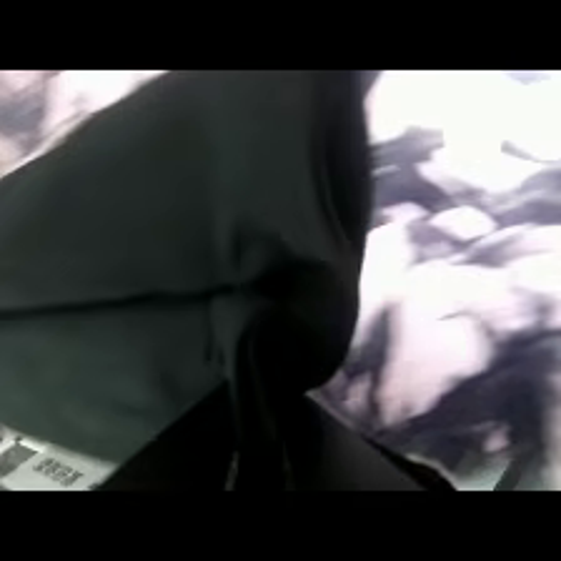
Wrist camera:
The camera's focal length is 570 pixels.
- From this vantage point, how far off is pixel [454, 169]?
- approximately 14.0cm
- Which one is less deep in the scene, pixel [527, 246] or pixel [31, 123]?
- pixel [527, 246]
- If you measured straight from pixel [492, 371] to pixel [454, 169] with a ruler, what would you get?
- approximately 6.1cm
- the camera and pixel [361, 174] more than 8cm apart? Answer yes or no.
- yes
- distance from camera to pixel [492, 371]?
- approximately 16.4cm
